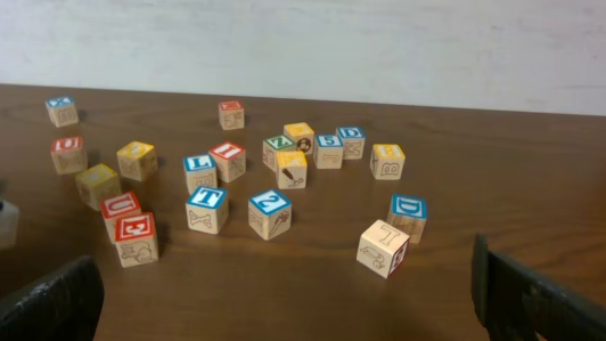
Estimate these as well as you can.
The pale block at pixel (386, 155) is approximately 3.6 centimeters in width.
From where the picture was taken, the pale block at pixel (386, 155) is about 41.8 centimeters away.
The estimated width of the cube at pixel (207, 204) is 4.0 centimeters.
